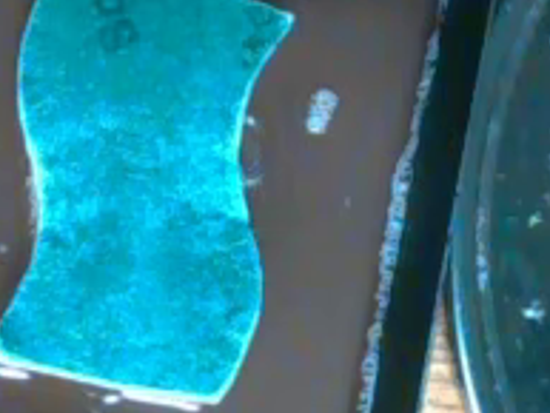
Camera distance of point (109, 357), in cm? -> Roughly 25.5 centimeters
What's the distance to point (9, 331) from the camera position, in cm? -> Roughly 25.0 centimeters
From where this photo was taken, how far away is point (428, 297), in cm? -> Roughly 27.5 centimeters
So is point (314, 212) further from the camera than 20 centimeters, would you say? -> Yep
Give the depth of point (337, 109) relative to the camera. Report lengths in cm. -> Roughly 28.9 centimeters
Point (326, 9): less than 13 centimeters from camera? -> Nope
